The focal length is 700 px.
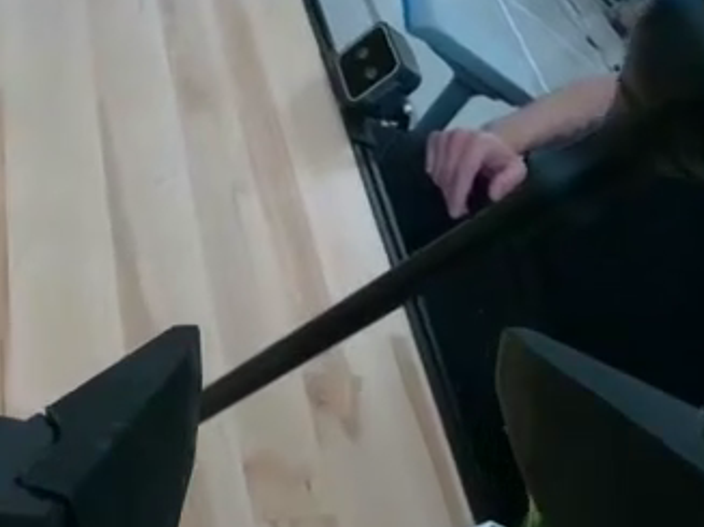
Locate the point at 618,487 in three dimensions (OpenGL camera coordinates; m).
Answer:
(0.028, -0.024, -0.078)

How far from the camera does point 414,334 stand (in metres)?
0.42

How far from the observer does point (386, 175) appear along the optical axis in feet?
1.58

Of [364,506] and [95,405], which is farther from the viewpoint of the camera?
[364,506]

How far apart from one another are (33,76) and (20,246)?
3.40 inches

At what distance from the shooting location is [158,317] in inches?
11.38

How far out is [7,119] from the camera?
0.898ft

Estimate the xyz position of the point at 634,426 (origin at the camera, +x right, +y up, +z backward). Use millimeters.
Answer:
(29, -17, -75)

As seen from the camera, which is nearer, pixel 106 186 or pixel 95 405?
pixel 95 405

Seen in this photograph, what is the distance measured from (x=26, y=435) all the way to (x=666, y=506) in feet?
0.21

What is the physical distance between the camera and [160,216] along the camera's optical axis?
31.4 cm

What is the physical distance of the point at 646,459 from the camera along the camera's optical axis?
0.241 feet

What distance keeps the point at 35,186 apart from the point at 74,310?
5.5 centimetres

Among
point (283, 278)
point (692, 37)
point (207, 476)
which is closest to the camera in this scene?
point (692, 37)

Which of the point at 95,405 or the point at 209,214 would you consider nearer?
the point at 95,405

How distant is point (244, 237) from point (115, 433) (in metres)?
0.28

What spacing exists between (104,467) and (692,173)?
70 millimetres

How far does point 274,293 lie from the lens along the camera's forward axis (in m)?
0.35

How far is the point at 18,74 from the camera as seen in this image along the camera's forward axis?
28.7cm

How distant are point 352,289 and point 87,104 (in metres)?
0.17

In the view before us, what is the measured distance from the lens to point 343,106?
0.47m

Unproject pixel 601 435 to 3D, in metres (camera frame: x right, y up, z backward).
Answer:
(0.028, -0.019, -0.082)

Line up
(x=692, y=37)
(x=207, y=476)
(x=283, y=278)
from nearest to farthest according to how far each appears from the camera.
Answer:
(x=692, y=37), (x=207, y=476), (x=283, y=278)
